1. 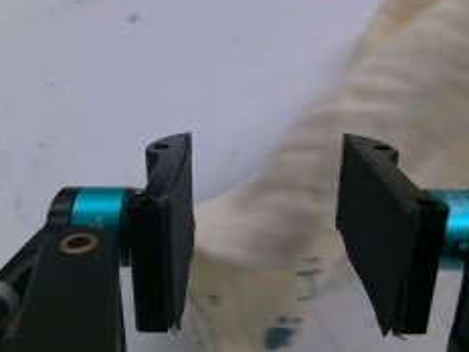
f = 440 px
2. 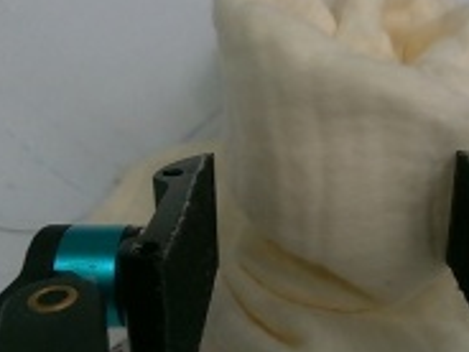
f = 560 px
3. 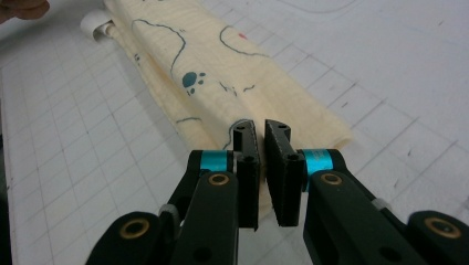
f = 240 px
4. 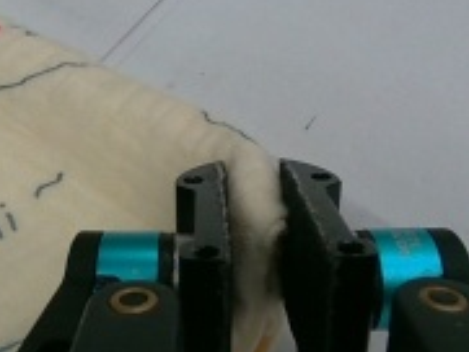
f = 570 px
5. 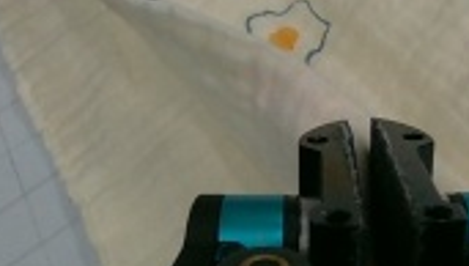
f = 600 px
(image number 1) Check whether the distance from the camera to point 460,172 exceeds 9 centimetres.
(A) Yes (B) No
(A)
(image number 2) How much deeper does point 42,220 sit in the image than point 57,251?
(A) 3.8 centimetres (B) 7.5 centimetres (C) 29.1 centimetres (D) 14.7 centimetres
(B)
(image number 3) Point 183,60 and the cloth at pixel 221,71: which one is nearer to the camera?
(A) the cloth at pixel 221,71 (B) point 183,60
(A)
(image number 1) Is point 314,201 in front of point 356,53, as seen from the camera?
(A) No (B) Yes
(B)
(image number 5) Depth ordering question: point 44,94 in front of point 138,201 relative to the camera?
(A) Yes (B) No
(B)
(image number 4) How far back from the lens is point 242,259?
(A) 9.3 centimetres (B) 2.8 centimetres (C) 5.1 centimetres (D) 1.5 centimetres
(A)
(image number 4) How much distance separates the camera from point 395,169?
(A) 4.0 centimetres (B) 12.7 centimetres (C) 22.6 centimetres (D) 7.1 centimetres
(B)
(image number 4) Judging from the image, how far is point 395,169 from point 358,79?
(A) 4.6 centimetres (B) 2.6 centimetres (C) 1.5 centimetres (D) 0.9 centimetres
(B)
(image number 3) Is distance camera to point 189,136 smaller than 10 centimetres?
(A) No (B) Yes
(A)
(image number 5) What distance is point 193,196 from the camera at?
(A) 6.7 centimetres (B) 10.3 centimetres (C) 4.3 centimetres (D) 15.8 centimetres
(D)
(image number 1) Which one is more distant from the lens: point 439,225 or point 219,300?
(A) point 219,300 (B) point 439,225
(A)
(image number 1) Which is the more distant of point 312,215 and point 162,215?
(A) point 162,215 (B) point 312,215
(B)
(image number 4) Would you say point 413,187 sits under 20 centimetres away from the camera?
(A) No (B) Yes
(B)
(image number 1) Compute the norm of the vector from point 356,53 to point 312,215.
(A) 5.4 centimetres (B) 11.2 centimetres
(B)
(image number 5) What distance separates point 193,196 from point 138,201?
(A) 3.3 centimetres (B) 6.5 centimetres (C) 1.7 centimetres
(C)
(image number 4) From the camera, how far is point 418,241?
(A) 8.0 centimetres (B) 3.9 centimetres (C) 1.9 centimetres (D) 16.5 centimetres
(A)
